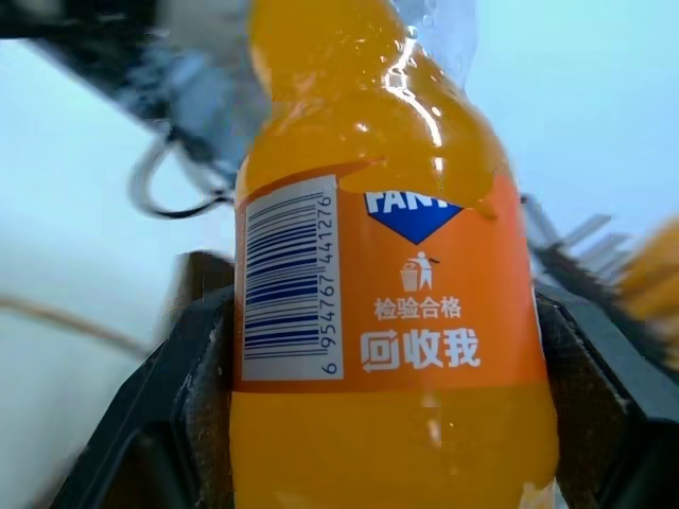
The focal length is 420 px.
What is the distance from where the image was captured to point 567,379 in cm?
6.8

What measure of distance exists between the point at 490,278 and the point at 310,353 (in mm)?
30

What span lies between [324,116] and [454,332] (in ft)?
0.143

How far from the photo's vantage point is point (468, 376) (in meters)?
0.060

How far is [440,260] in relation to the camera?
0.205 feet

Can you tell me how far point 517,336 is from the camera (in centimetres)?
6.5

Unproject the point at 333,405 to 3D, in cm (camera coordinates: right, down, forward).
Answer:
(0.0, 2.2, 6.1)

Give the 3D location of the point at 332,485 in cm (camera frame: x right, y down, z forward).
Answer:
(0.0, 3.3, 5.9)

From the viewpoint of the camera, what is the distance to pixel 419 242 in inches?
2.48

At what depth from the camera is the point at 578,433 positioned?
6.4cm

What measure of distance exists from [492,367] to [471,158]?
3.4cm

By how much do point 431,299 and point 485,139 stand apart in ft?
0.110

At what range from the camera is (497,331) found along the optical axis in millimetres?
63

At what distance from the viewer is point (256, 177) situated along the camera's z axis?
78 millimetres

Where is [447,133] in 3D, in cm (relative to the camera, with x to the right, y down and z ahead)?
(1.9, -2.0, 7.1)

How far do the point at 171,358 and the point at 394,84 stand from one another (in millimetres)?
62

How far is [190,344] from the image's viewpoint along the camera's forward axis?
71 mm

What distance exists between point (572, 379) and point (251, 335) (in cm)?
5.2
